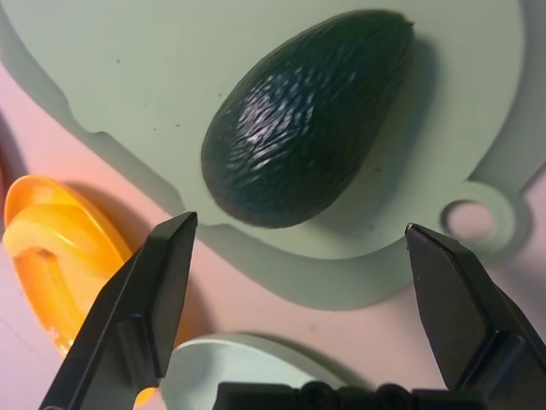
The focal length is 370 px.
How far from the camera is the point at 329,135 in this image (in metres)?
0.11

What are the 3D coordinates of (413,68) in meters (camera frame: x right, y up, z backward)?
(0.050, 0.048, -0.133)

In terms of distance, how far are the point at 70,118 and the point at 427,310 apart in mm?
248

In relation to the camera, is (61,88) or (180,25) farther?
(61,88)

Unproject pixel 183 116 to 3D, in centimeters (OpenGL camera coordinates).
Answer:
(-4.8, 4.7, -19.9)

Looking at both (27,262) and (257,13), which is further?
(27,262)

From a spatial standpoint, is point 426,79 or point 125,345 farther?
point 426,79

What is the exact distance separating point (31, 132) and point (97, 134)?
79 millimetres

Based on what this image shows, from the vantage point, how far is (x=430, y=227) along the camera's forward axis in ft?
0.49

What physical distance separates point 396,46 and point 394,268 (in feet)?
0.33

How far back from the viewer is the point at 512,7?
4.49 inches

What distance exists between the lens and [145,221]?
25.3 cm

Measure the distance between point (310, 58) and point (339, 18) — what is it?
1.6cm

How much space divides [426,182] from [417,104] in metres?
0.03

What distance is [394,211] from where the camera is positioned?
156 millimetres

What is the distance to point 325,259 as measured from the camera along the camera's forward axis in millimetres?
189

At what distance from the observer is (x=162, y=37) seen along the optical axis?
188mm

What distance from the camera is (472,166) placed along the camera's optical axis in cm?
13.6

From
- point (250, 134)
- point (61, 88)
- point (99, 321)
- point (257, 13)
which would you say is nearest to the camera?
point (99, 321)

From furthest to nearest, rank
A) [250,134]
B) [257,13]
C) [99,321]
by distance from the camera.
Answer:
1. [257,13]
2. [250,134]
3. [99,321]

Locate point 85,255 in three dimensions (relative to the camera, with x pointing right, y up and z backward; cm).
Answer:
(-12.8, -3.4, -25.0)

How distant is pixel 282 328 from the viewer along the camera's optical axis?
226mm

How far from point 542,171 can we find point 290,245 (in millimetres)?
112
